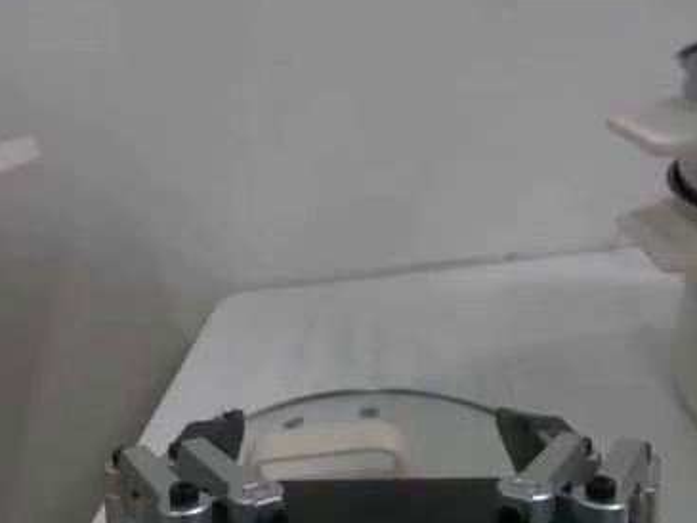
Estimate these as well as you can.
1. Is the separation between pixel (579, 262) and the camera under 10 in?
no
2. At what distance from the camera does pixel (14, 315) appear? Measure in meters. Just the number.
0.726
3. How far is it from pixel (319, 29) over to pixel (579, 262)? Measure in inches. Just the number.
13.8
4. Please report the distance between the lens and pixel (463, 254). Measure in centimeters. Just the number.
68.4
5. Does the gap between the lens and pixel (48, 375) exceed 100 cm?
no
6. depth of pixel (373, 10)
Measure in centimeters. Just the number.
59.8
